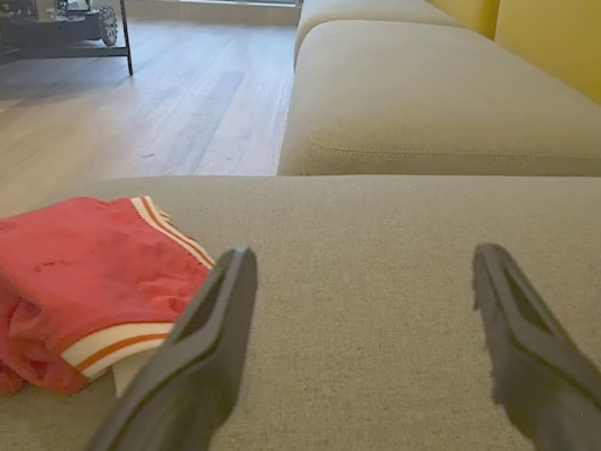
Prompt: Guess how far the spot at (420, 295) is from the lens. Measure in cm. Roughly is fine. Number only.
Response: 35

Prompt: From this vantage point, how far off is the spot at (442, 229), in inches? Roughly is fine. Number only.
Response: 17

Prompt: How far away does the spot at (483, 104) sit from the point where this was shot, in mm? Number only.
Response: 836

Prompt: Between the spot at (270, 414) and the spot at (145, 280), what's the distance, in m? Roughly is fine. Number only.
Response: 0.10

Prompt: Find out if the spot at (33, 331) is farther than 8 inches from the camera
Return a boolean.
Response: True

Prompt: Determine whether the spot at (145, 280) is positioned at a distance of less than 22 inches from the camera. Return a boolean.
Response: True

